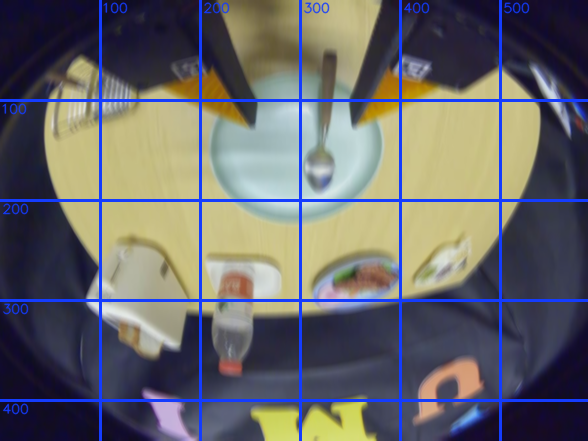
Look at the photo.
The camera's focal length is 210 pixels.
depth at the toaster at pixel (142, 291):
25 cm.
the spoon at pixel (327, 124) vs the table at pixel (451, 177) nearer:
The spoon.
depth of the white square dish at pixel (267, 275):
41 cm.
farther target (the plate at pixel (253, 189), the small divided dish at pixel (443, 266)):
The small divided dish.
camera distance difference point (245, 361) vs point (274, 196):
20 cm.
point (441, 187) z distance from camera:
31 cm.
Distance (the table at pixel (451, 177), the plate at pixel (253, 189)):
34 cm.
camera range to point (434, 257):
42 cm.
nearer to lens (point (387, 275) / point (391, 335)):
Point (387, 275).
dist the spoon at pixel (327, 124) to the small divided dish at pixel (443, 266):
51 cm.
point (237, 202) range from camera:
26 cm.
